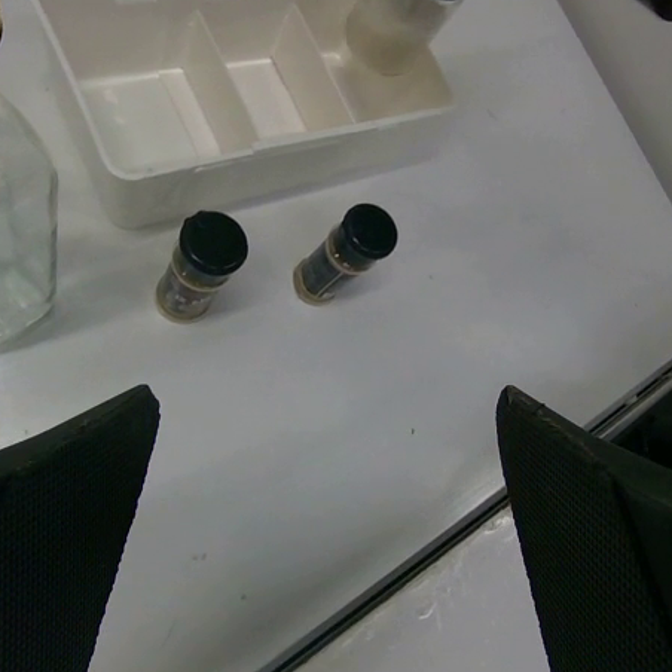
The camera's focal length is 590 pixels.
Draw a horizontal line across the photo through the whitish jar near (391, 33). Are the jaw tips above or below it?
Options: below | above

below

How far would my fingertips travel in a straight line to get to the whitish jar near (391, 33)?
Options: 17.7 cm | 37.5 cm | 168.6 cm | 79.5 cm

37.5 cm

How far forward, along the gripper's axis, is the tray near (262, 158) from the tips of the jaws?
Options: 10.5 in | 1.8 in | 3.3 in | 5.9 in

10.5 in

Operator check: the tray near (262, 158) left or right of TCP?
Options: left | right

left

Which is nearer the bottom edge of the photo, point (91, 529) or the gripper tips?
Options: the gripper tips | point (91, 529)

point (91, 529)

